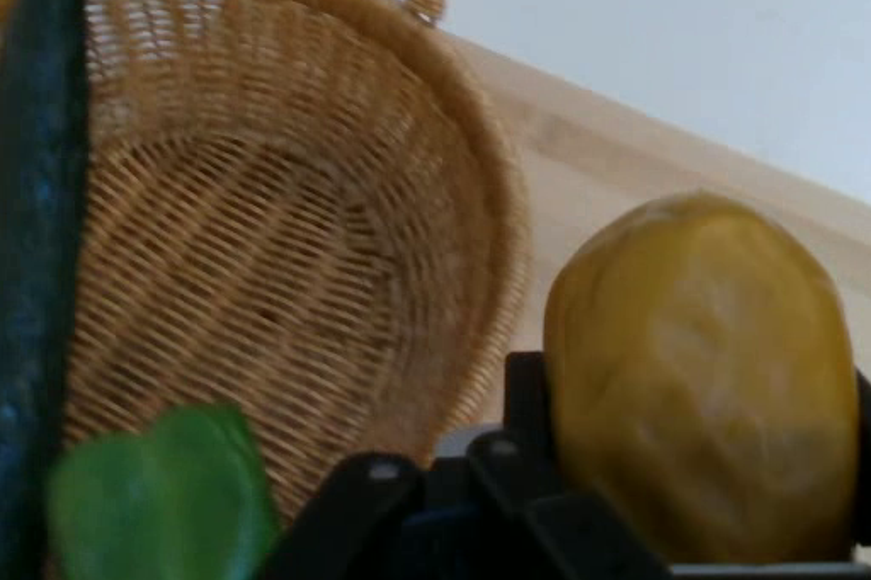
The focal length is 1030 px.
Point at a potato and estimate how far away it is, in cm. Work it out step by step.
Position in the image: (706, 378)
Opposite edges: (548, 386), (854, 372)
Size in the image = √((854 − 548)² + (386 − 372)²) = 306 px
Physical size ≈ 4.5 cm
Distance = focal length × physical size ÷ size in the image = 1030 × 4.5 ÷ 306 = 15.1 cm
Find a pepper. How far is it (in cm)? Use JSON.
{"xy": [162, 516], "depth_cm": 30.4}
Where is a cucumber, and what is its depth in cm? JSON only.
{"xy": [24, 262], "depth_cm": 35.5}
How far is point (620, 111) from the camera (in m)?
0.476
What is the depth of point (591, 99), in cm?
47.9
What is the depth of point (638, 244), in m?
0.159
